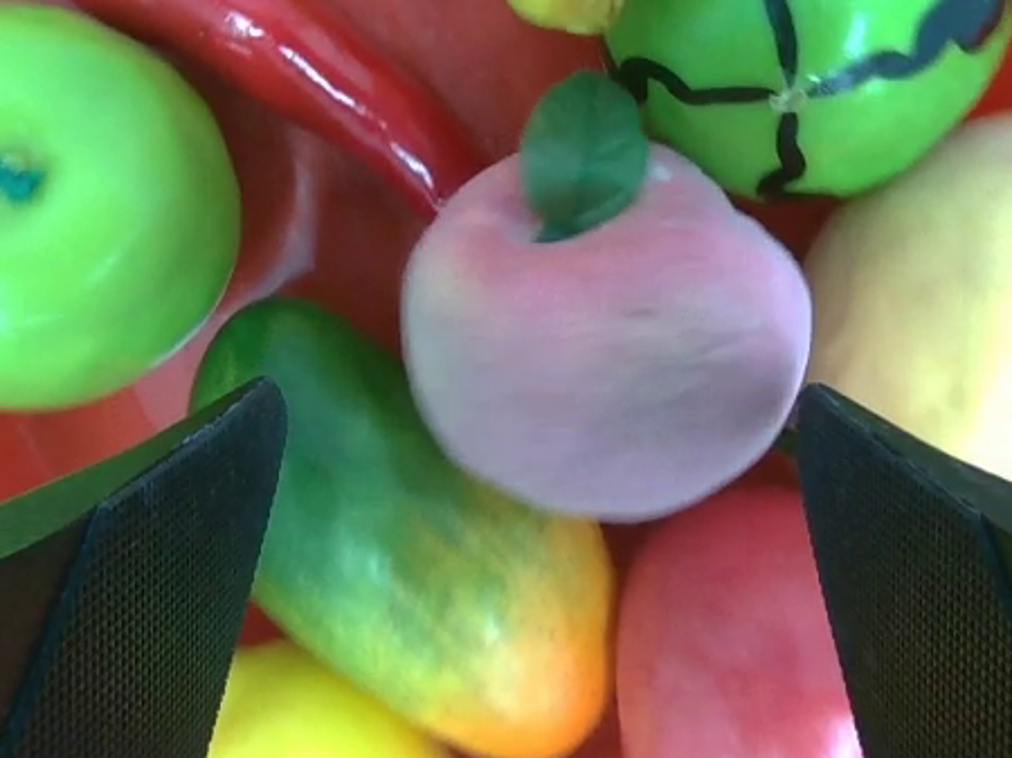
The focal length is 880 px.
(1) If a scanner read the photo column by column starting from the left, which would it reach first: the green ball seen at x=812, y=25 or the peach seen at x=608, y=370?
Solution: the peach
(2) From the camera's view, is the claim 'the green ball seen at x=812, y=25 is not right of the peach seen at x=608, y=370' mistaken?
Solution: yes
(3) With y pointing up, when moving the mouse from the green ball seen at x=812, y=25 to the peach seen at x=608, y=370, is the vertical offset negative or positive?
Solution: negative
